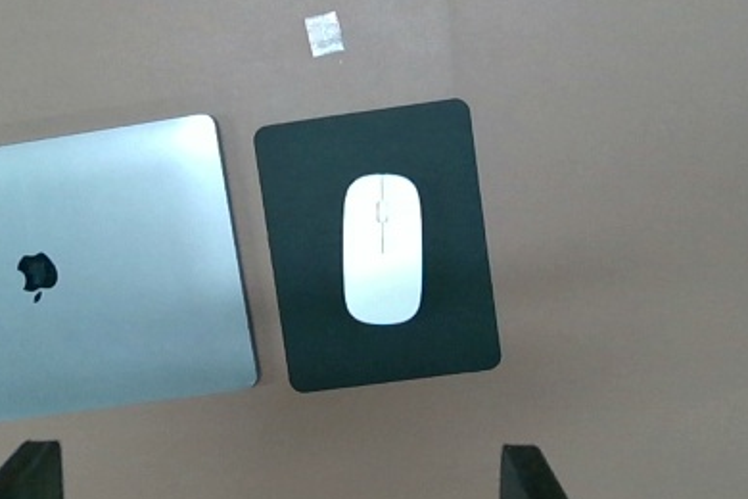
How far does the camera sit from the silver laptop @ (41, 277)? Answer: 570 millimetres from the camera.
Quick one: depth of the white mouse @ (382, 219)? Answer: The camera is 546 millimetres from the white mouse @ (382, 219).
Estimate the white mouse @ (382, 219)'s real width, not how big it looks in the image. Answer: It's about 56 millimetres across.
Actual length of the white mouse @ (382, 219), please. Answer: 112 millimetres.
